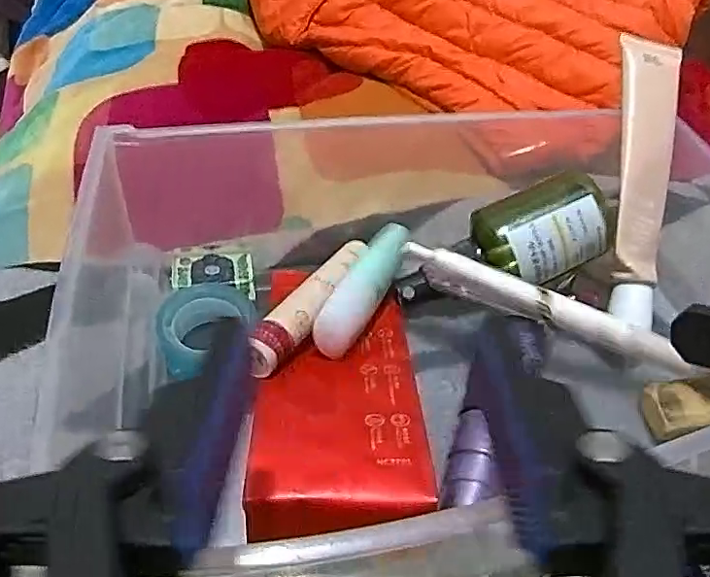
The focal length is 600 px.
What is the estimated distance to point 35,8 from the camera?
620mm

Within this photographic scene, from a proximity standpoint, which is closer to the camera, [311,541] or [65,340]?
[311,541]

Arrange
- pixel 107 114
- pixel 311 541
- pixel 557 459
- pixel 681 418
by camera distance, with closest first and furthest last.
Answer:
pixel 557 459
pixel 311 541
pixel 681 418
pixel 107 114

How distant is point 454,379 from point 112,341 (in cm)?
12.8

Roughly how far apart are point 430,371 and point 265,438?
81 mm

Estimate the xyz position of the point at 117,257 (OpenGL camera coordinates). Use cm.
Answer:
(-8.6, 0.9, -20.4)

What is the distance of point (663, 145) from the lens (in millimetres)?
241

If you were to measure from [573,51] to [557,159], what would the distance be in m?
0.286

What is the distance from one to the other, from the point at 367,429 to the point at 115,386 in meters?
0.082

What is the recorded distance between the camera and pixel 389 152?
0.233 meters

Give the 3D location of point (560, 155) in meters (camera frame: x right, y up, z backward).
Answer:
(0.093, 0.057, -0.252)

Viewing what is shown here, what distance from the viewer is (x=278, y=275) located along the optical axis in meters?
0.255

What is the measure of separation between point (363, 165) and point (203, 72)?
29.5 cm

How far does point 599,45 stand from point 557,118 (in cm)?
30.0

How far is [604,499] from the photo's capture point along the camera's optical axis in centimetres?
7.3

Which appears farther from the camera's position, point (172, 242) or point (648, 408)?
point (172, 242)

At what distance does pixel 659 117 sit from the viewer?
0.240 metres

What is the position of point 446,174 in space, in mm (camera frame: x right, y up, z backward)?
(39, 48, -246)

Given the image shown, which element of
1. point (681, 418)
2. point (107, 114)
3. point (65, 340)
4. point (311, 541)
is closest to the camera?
point (311, 541)

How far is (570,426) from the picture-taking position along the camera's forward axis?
87 millimetres

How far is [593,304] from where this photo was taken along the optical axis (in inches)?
9.67

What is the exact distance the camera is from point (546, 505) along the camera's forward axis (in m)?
0.074

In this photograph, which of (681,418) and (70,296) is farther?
(681,418)
